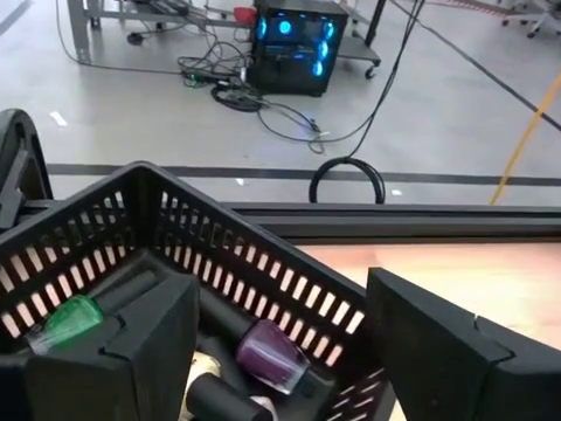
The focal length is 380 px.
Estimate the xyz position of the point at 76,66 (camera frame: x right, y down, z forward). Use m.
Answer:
(-1.189, -0.842, 2.104)

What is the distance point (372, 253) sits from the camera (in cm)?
25.1

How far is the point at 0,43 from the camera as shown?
2147 mm

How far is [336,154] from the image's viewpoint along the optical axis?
188.9 cm

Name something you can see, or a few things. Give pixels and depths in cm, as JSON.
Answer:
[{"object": "purple bottle", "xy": [271, 353], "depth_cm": 16.5}, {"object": "green bottle", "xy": [75, 322], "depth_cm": 15.7}, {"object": "black slatted basket", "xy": [161, 253], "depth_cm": 20.5}]

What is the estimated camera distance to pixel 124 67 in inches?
86.25

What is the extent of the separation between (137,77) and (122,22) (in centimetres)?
90.7

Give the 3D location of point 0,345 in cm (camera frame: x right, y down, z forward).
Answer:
(-12.0, 5.8, 15.0)

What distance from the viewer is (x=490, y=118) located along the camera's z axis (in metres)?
2.521

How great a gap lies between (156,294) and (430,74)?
322.9 centimetres

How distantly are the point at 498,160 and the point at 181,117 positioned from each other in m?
1.699

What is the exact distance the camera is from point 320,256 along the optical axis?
23.9 cm

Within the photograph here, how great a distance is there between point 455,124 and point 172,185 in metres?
2.501

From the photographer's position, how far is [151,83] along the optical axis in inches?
82.76

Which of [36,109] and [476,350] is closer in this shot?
[476,350]

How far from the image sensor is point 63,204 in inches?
6.31

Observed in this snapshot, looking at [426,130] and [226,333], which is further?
[426,130]

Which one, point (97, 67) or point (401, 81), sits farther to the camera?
point (401, 81)
